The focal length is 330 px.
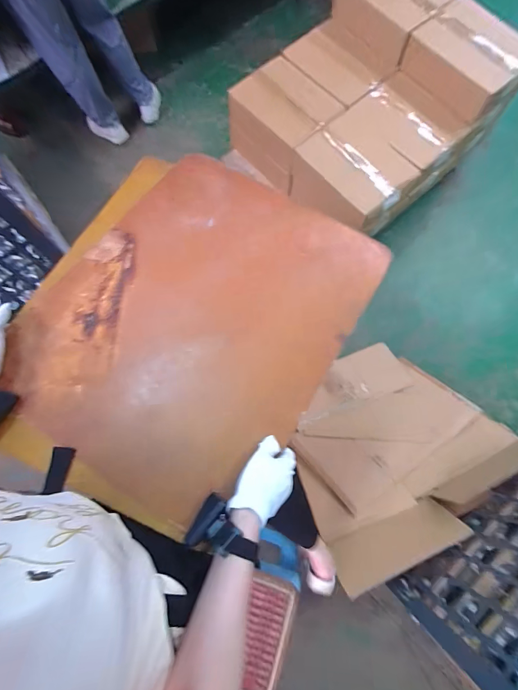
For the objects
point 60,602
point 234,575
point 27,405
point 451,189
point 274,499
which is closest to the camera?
point 60,602

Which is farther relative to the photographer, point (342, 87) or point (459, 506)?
point (342, 87)

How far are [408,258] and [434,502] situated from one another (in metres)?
1.161

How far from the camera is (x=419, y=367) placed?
1.506 m

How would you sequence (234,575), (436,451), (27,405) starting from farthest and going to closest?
(436,451) > (27,405) > (234,575)

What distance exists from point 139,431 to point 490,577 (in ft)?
3.004

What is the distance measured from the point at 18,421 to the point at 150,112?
1906 millimetres

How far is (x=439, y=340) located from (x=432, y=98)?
1.014m

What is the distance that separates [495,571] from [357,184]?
1.332 metres

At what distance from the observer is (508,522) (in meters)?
0.866

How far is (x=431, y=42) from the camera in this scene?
4.785 ft

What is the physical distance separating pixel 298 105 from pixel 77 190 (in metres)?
1.272

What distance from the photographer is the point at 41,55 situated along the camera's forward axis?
139.7 cm

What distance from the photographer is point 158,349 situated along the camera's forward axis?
0.575m

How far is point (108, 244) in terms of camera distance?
2.149 feet

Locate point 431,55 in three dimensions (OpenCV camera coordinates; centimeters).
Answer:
(69.9, -116.6, 146.3)

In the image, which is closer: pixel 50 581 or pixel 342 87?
pixel 50 581

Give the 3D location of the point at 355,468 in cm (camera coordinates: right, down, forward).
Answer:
(35.8, 46.5, 119.3)

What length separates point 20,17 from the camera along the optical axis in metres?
1.269

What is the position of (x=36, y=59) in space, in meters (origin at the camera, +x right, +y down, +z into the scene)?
(-0.908, -1.153, 1.439)

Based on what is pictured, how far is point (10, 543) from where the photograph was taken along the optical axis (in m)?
0.234

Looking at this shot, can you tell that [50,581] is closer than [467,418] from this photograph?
Yes

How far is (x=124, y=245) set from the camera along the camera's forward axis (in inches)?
25.76
